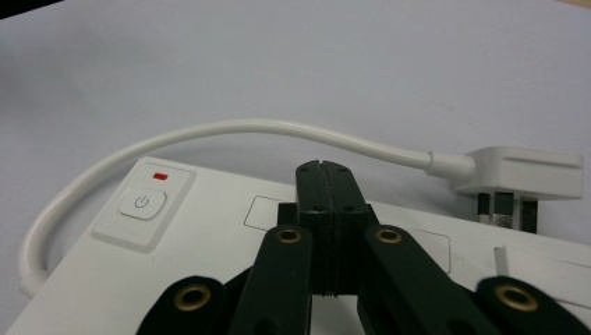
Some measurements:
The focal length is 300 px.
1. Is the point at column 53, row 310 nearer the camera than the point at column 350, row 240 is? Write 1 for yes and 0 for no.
0
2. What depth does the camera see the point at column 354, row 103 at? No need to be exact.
~19 cm
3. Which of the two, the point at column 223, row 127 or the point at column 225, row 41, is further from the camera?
the point at column 225, row 41
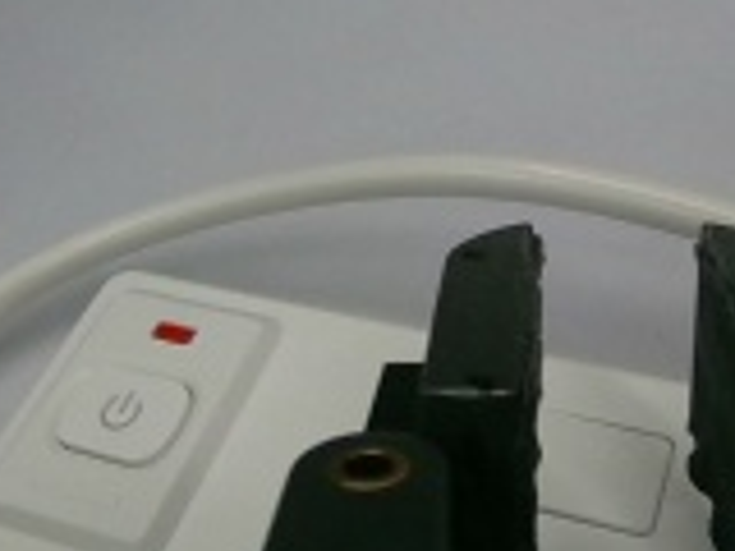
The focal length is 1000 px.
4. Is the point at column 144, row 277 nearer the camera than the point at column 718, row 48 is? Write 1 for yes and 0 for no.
1
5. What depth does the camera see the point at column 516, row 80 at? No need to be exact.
~21 cm
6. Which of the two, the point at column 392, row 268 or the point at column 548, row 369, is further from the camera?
the point at column 392, row 268
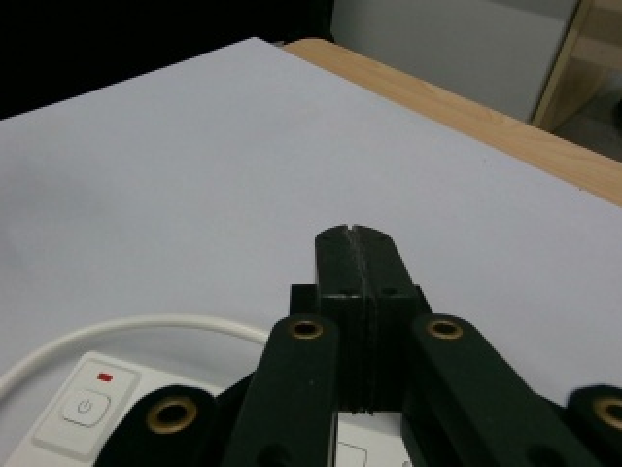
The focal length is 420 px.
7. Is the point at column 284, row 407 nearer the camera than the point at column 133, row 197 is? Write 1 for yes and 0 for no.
1
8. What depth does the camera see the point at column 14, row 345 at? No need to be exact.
~22 cm
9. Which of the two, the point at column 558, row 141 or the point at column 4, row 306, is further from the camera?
the point at column 558, row 141
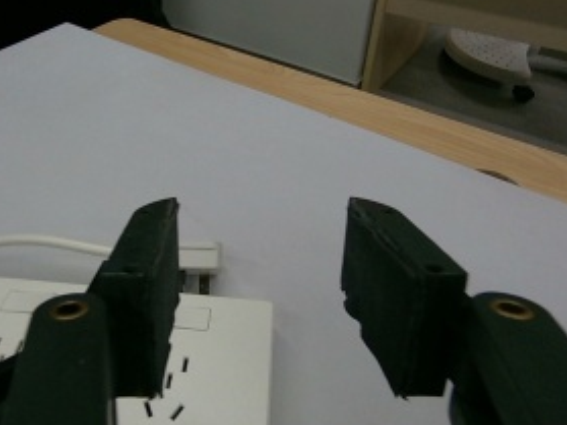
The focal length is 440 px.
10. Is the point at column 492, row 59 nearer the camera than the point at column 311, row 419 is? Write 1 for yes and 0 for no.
0
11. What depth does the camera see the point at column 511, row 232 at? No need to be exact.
~33 cm
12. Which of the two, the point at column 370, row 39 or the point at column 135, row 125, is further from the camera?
the point at column 370, row 39
